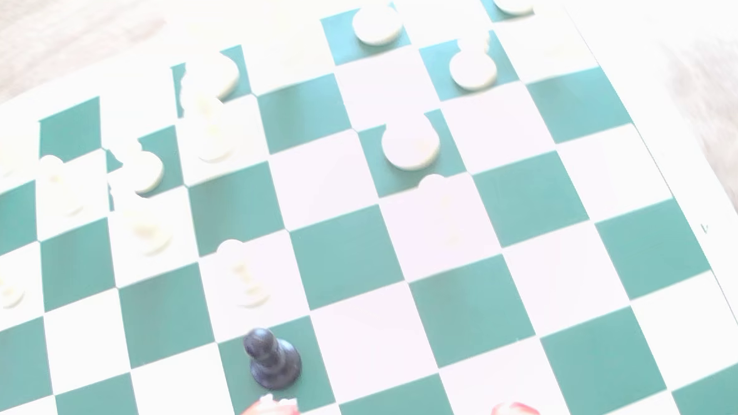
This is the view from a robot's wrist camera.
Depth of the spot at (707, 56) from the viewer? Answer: Maybe 30.8 centimetres.
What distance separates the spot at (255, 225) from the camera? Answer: That's 29.4 centimetres.
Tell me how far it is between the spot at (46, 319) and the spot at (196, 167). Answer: I get 9.0 centimetres.
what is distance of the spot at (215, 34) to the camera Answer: 34.0 centimetres from the camera.
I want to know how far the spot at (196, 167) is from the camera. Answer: 30.9 centimetres or so.
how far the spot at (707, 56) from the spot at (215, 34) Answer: About 22.1 centimetres.
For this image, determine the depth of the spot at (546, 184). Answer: 28.7 centimetres or so.
